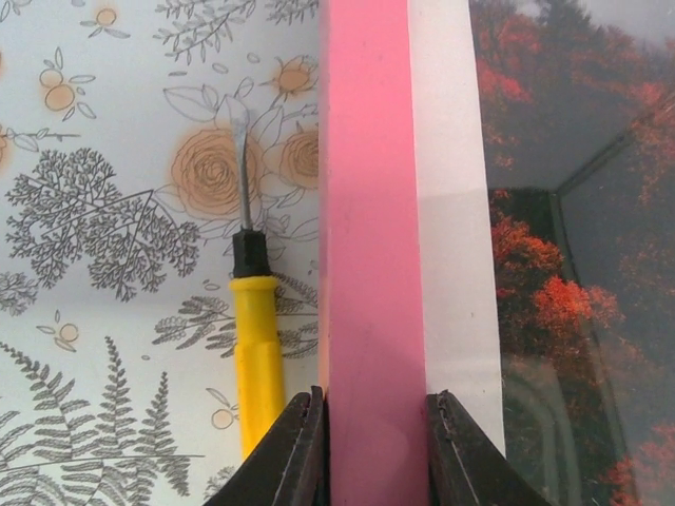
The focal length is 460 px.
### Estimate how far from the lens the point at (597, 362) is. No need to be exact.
18cm

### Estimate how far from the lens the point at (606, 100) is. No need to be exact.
19cm

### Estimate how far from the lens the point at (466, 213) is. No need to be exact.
18cm

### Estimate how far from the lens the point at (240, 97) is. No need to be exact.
21cm

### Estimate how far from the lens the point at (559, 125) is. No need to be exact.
19cm

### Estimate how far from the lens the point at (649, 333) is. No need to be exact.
18cm

